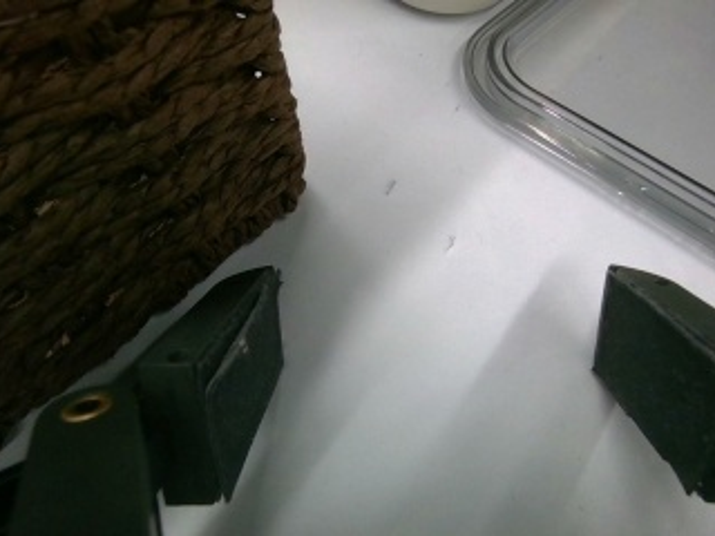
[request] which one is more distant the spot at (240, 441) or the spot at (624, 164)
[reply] The spot at (624, 164).
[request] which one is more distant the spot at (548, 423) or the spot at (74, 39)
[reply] The spot at (548, 423).
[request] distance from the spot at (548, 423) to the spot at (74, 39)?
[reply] 10.0 cm.
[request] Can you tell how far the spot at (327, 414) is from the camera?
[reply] 9.7 cm.
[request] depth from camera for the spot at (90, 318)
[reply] 9.2 cm.
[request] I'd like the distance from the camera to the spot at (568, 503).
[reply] 8.6 cm.
